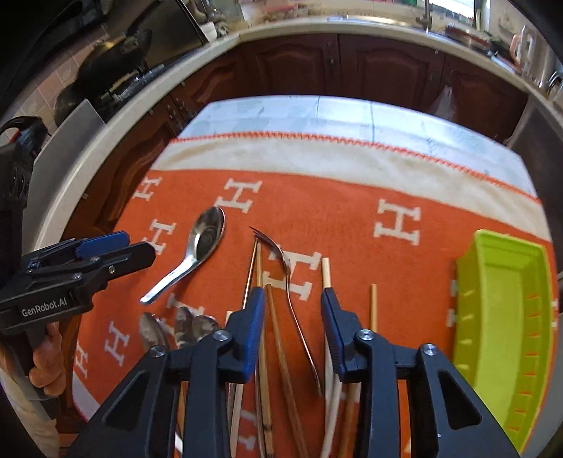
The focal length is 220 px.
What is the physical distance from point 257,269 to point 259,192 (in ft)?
0.289

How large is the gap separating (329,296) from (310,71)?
2.598 ft

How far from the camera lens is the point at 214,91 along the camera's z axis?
1.852 ft

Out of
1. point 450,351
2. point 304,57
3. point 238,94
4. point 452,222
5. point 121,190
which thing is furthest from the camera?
point 238,94

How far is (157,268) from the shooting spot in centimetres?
20.3

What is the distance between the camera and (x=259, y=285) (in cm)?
17.9

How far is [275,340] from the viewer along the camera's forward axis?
6.19 inches

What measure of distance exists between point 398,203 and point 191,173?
26.3 cm

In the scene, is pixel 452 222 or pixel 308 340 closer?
pixel 308 340

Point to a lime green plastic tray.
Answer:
(493,317)

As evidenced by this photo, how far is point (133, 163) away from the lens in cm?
37.6

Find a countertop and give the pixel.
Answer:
(316, 25)

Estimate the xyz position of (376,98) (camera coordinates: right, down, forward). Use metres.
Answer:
(0.314, -0.514, 0.622)

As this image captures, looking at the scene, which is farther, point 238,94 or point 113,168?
point 238,94

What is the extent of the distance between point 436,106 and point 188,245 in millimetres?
872

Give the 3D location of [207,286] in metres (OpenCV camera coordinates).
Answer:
(-0.077, 0.044, 0.186)

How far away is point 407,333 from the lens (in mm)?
144

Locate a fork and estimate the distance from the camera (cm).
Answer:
(283, 259), 18.6 cm

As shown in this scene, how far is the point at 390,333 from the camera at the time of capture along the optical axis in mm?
146

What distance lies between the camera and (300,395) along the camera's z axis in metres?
0.134
